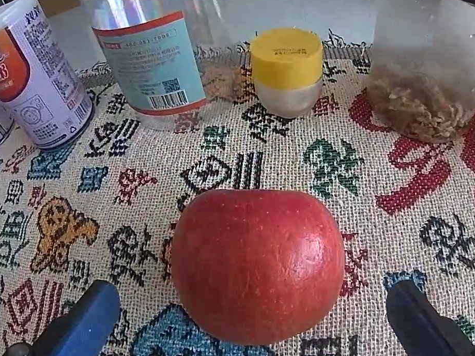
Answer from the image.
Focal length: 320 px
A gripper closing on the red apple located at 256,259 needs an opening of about 6 cm.
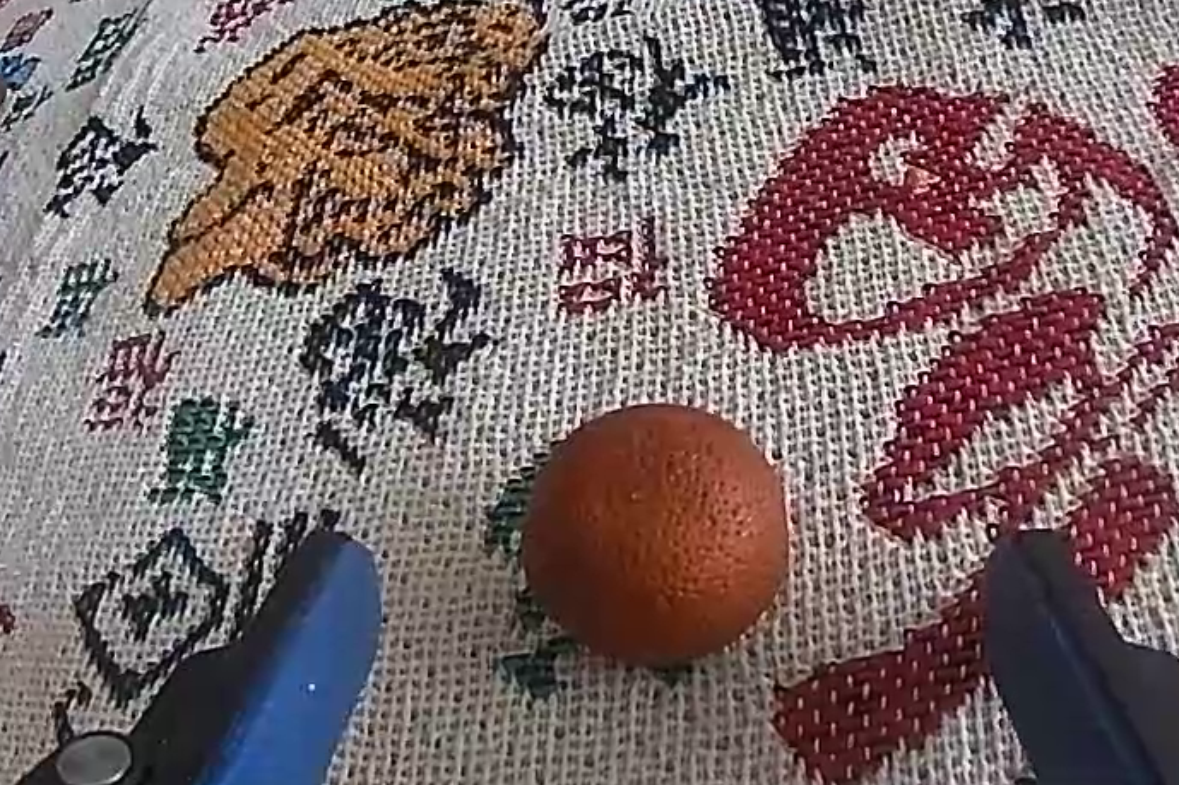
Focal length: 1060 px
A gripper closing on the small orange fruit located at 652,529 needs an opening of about 3 cm.
